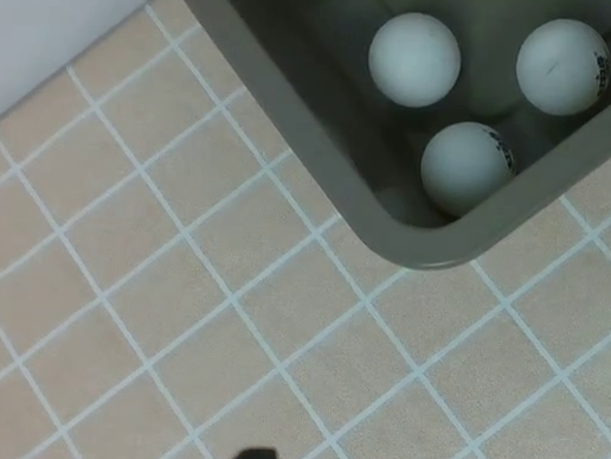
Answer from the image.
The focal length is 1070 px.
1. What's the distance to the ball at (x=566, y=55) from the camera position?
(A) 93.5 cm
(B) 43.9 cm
(B)
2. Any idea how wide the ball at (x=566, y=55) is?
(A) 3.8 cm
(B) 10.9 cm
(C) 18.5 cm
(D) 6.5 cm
(A)
